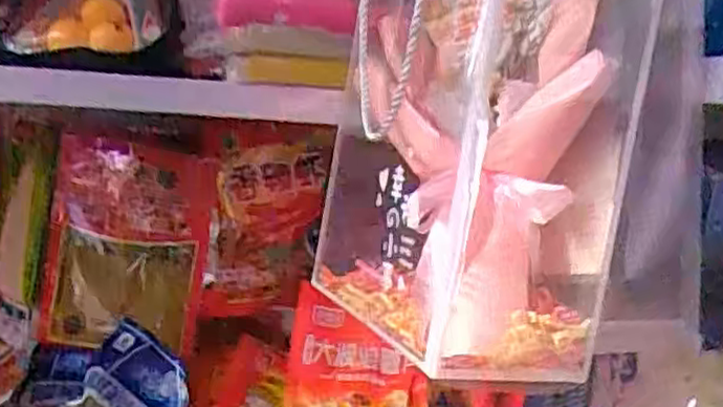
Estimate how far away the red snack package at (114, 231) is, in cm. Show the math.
Opposite edges: (120, 137), (94, 348)
Physical span ~ 23.4 cm
Apparent span = sqrt((120 - 94)**2 + (348 - 137)**2) = 213 px
Focal length ~ 750 px
Distance from the camera = focal length * physical span / apparent span = 750 * 23.4 / 213 = 82.4 cm
